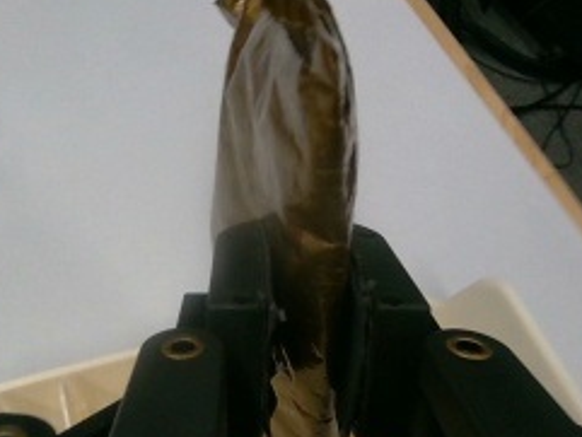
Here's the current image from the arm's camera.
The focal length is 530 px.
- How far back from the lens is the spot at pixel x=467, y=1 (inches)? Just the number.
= 59.9
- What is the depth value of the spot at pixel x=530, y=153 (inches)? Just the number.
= 16.2
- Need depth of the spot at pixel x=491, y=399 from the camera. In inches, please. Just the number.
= 2.5
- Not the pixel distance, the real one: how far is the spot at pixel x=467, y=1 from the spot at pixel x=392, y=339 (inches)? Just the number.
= 64.4
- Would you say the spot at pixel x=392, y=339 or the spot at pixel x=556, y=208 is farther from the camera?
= spot at pixel x=556, y=208
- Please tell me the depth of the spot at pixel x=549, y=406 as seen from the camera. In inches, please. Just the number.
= 2.5
